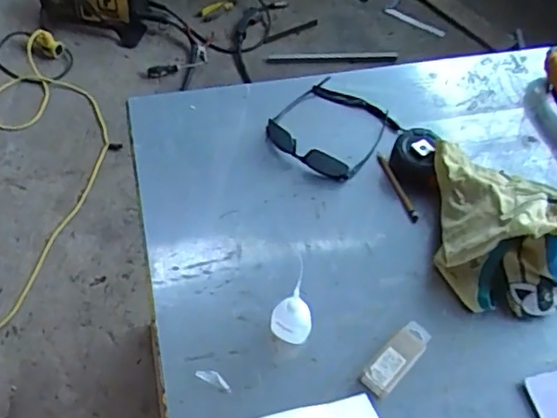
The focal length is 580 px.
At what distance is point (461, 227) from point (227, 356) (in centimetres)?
33.0

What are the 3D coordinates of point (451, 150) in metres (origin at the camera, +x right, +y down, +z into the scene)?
(0.232, -0.079, 0.787)

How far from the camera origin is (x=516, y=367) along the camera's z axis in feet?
2.212

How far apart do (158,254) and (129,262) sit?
34.05 inches

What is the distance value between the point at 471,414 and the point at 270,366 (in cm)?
22.3

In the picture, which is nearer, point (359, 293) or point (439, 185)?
point (359, 293)

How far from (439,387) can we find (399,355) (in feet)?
0.182

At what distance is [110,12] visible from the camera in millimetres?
1939

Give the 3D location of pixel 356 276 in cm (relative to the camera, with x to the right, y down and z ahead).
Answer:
(9.8, 8.5, 73.1)

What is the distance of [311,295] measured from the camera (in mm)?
705

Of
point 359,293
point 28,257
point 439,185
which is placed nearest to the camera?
point 359,293

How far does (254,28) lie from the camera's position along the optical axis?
218.7 centimetres

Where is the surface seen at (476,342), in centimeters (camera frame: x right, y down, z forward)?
(23.7, 16.0, 69.7)

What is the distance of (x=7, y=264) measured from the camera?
61.17 inches

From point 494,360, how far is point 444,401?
0.092 m

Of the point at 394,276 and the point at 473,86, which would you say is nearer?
the point at 394,276

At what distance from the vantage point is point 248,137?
0.806 metres

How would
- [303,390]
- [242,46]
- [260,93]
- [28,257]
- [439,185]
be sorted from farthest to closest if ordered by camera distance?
[242,46], [28,257], [260,93], [439,185], [303,390]

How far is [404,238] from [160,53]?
139.2 cm

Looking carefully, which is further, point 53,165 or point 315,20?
point 315,20

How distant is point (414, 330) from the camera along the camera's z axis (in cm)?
68.2

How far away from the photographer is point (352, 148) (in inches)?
33.45

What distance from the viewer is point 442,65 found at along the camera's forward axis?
979mm
